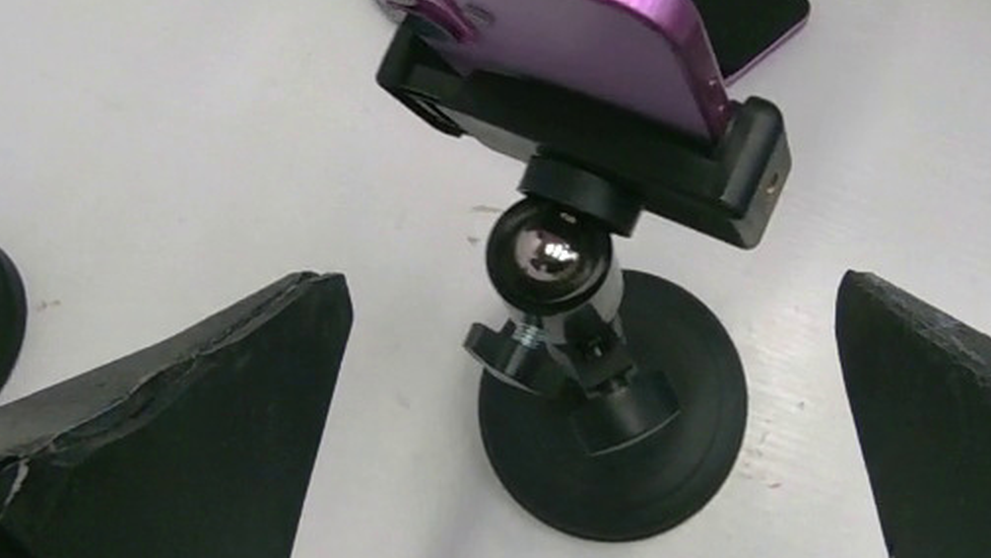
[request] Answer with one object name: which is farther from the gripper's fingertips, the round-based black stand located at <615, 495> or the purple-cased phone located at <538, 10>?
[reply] the round-based black stand
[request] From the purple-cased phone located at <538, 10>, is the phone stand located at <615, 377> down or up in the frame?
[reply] down
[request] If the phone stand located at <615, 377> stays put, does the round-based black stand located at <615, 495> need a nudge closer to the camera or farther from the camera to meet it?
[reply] closer
